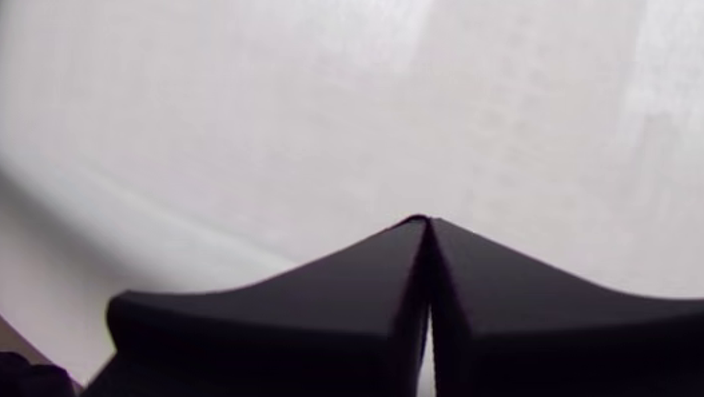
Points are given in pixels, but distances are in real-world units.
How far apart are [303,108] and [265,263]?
157mm

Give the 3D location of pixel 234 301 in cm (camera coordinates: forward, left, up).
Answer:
(5.1, 1.4, -1.2)

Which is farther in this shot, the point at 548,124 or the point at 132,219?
the point at 132,219

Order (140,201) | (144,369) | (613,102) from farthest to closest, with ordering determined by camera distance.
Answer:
(140,201)
(613,102)
(144,369)

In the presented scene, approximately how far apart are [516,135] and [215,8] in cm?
30.2

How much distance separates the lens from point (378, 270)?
0.07 metres

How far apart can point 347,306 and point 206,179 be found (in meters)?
0.41

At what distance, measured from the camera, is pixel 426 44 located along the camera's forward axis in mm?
368

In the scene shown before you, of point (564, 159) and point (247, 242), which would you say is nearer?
point (564, 159)

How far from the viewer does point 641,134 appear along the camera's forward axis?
0.35 m

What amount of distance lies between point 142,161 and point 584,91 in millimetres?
439

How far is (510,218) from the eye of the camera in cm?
39.1

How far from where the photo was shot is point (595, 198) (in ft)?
1.22

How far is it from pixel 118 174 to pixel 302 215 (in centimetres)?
22.0

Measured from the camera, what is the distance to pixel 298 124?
1.338 ft

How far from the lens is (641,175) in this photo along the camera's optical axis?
35.8 centimetres

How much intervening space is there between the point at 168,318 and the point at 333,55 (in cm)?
36.9

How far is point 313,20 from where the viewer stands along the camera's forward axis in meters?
0.38

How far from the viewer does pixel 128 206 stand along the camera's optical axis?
1.544 ft

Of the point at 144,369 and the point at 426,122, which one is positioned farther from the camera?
the point at 426,122

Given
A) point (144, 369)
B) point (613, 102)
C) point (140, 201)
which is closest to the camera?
point (144, 369)

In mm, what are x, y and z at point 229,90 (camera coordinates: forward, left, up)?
(414, 118, 97)

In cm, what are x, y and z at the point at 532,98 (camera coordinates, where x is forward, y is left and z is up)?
(36.1, -15.2, 8.3)
